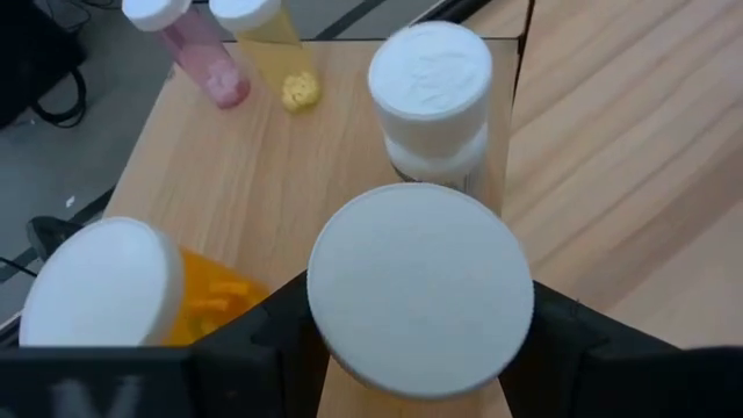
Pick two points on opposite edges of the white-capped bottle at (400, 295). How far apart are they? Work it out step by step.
Physical size ≈ 4.3 cm
Opposite edges: (313, 317), (527, 264)
Apparent size = √((527 - 313)² + (317 - 264)²) = 220 px
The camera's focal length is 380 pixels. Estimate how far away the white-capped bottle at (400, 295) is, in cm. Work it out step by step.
Distance = focal length × physical size / apparent size = 380 × 4.3 / 220 = 7.4 cm
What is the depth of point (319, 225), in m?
0.162
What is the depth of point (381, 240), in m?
0.076
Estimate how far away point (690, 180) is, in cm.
27.6
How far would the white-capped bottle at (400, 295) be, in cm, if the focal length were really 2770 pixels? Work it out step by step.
Distance = focal length × physical size / apparent size = 2770 × 4.3 / 220 = 54.1 cm
